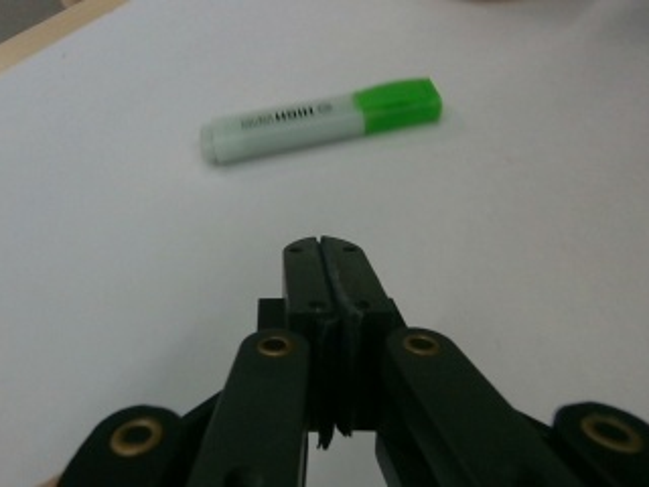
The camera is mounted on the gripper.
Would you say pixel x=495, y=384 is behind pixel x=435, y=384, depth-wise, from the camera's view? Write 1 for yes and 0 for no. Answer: 1
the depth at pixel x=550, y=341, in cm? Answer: 16.7 centimeters
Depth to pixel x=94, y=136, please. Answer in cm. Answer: 25.0 centimeters
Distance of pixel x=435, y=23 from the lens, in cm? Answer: 29.4 centimeters
